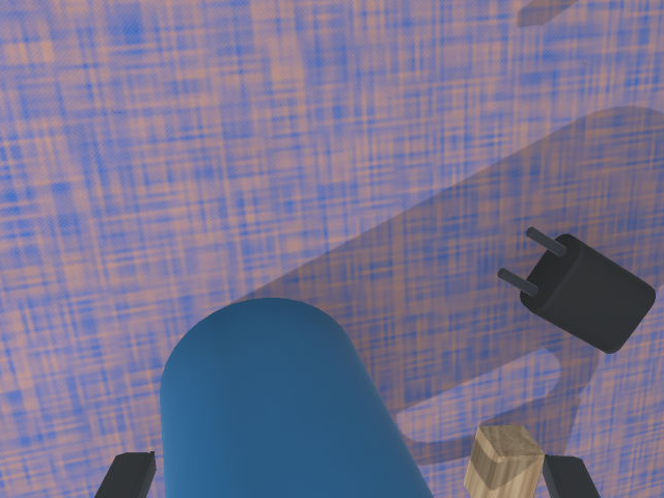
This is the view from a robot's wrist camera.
1. What depth would a depth sensor at the camera report for the plug at (583, 292), in centimetres?
29 centimetres, roughly.
2. Estimate depth: the surface at (483, 413). I need it in centimetres.
That's 33 centimetres.
3. Are the camera and the block at (503, 463) less than 40 centimetres apart? Yes or no?
Yes.
4. Estimate the distance from the camera to the surface at (221, 431). I need it in centimetres.
22 centimetres or so.
5. Need depth of the surface at (455, 62) from the camera. I need it in centimetres.
I'd estimate 26 centimetres.
6. Report the point-to-point distance between the block at (503, 463) and the plug at (583, 292). I need it in centimetres.
That's roughly 8 centimetres.
7. From the camera, how far is the surface at (570, 325), in centimetres?
I'd estimate 29 centimetres.
8. Looking at this photo, would you say the surface at (577, 433) is nearer to the camera than the surface at (171, 333)? Yes or no?
No.
